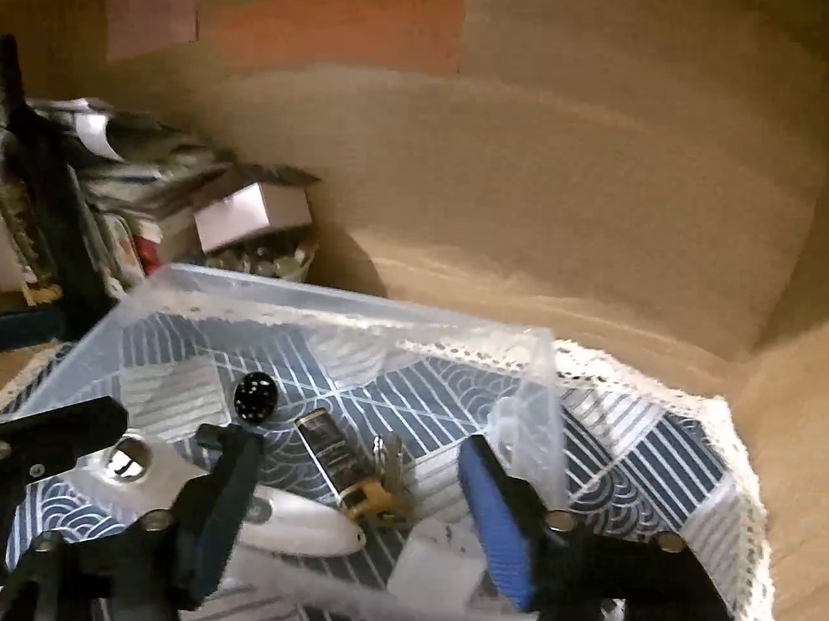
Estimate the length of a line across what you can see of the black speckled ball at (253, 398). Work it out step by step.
Actual size ~ 2.8 cm
Opposite edges: (234, 392), (277, 405)
Size in the image = sqrt((277 - 234)**2 + (405 - 392)**2) = 45 px
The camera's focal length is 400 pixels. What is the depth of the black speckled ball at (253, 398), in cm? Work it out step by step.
Distance from the camera = focal length * actual size / size in the image = 400 * 2.8 / 45 = 24.9 cm
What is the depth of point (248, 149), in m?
0.320
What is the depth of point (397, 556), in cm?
18.1
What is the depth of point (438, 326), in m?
0.222
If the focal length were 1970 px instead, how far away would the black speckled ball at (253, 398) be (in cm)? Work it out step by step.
Distance from the camera = focal length * actual size / size in the image = 1970 * 2.8 / 45 = 122.6 cm
